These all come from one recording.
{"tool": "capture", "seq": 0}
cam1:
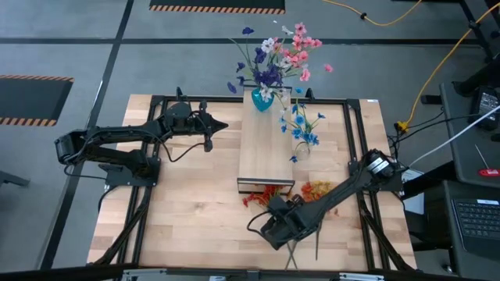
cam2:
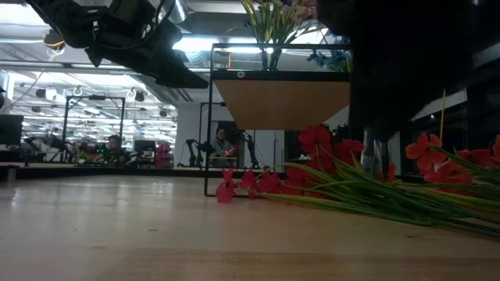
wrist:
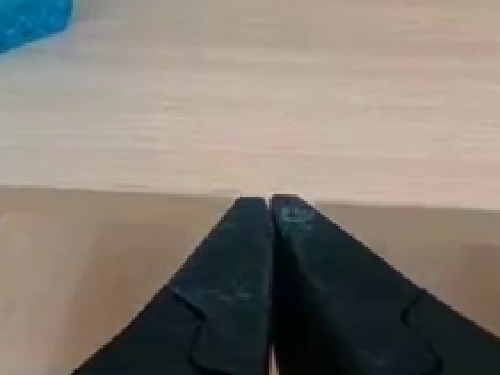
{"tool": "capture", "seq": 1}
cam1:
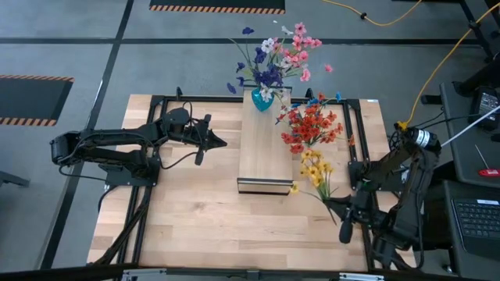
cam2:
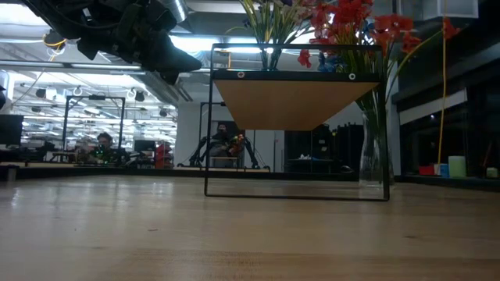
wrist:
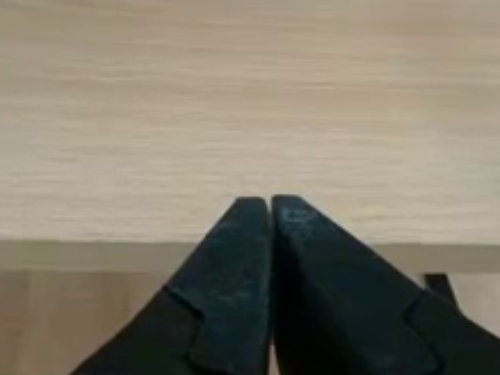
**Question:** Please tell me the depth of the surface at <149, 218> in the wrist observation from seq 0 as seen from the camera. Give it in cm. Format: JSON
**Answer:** {"result_cm": 19}

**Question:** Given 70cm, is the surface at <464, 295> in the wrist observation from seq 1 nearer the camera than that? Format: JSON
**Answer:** {"result": true}

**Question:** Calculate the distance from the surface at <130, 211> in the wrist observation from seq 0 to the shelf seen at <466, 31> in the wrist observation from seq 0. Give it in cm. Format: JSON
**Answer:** {"result_cm": 11}

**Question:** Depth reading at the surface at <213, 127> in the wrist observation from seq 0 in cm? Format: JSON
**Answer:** {"result_cm": 20}

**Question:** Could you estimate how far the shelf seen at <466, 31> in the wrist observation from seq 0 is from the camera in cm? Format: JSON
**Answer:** {"result_cm": 22}

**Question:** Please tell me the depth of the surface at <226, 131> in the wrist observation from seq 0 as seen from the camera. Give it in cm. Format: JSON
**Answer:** {"result_cm": 20}

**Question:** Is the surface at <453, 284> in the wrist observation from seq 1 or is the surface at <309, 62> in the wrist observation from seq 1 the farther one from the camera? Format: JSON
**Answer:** {"result": "surface at <453, 284> in the wrist observation from seq 1"}

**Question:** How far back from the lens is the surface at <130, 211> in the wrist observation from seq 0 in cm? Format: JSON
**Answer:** {"result_cm": 19}

